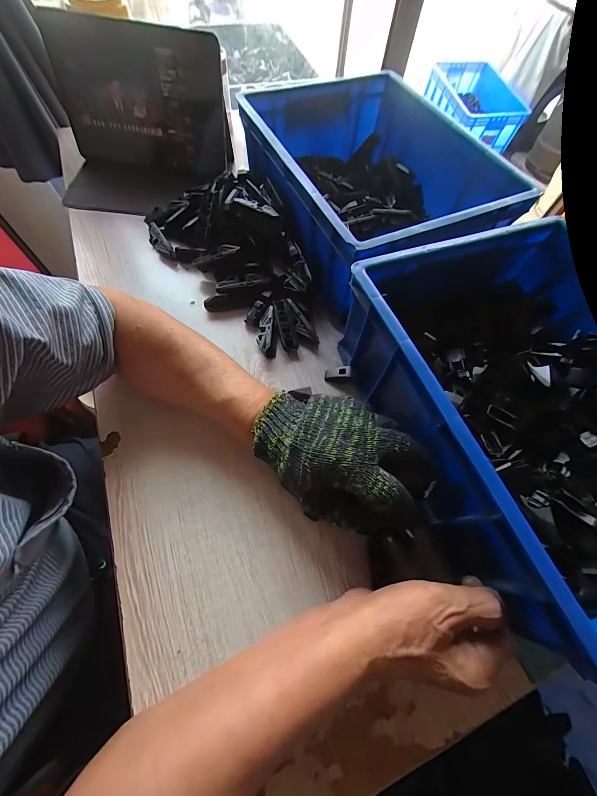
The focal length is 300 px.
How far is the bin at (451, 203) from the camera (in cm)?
42.5
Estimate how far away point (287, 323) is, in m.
0.385
